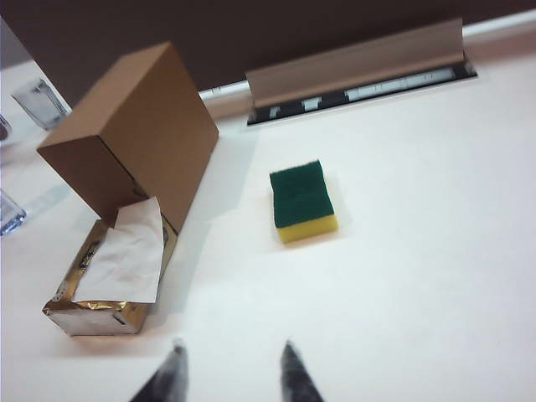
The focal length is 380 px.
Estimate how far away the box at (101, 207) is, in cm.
50.1
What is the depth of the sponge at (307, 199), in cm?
45.6
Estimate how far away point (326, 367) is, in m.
0.337
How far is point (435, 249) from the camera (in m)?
0.386
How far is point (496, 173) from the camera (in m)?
0.431
